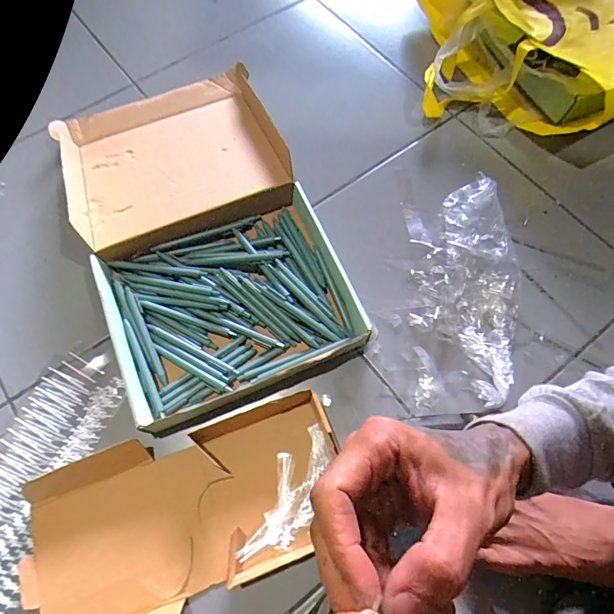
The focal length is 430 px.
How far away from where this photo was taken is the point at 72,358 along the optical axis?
0.56 m

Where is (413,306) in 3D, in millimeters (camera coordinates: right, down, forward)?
(145, 0, 579)

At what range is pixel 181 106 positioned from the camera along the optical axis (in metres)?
0.70

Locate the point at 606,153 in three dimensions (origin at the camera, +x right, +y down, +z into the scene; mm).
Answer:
(484, -249, 690)

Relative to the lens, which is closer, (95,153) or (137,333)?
(137,333)

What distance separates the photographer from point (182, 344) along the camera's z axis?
554mm

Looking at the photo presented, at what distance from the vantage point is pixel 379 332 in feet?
1.87

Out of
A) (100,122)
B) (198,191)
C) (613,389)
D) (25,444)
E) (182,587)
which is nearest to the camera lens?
(613,389)

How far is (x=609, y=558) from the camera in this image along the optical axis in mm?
407

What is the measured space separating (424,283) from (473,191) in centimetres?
14.6

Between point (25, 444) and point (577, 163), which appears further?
point (577, 163)

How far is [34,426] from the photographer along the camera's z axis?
0.53m

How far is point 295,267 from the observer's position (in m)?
0.59

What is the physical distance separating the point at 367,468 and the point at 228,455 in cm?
35.4

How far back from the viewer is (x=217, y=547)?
48.4 centimetres

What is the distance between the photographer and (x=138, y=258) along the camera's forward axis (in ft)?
1.93

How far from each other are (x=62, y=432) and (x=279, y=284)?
0.33 m

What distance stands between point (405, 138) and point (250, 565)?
68.7 centimetres

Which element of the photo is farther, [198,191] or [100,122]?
[100,122]

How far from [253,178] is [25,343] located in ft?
1.26

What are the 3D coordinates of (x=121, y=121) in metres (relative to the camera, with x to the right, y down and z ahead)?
(-0.299, -0.299, 0.687)

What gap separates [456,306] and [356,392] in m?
0.18

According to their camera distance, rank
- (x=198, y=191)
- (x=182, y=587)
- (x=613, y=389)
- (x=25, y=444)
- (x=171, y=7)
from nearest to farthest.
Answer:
1. (x=613, y=389)
2. (x=182, y=587)
3. (x=25, y=444)
4. (x=198, y=191)
5. (x=171, y=7)
